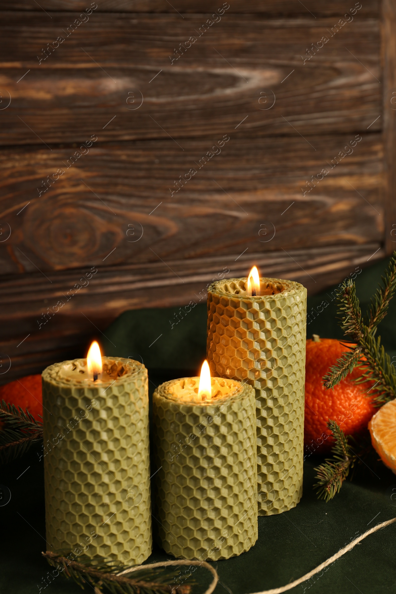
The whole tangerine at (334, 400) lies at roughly 43.5 cm from the camera.
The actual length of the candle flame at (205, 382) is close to 1.7 cm.
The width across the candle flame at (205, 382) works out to 0.5 cm.
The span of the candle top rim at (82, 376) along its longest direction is 4.5 cm.
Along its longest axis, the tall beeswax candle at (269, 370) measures 10.8 cm.
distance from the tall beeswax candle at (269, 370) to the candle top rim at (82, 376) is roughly 8.4 cm
